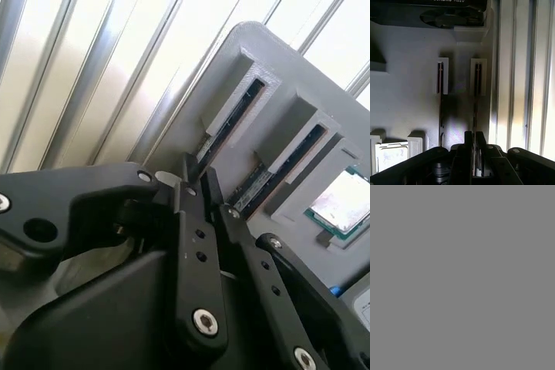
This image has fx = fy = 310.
Range to the processor chip @ x=347, y=199, in millimetres? Roughly is fine.
Answer:
About 172 mm
If I'm looking through this camera, how far away is point x=368, y=68, in millimetres? Roughly is fine.
Answer:
About 152 mm
How far does point x=335, y=216 lie from the point of view of this shot, in millimetres? Roughly is fine.
Answer:
About 177 mm
Is point x=9, y=313 farther from the camera than point x=259, y=55? Answer yes or no.
Answer:
No
In terms of depth, which comes first from the camera: point x=196, y=230 or point x=327, y=51?
Answer:
Point x=196, y=230
Has point x=261, y=133 got more than 99 mm of space between it and the camera? Answer yes or no.
Answer:
Yes
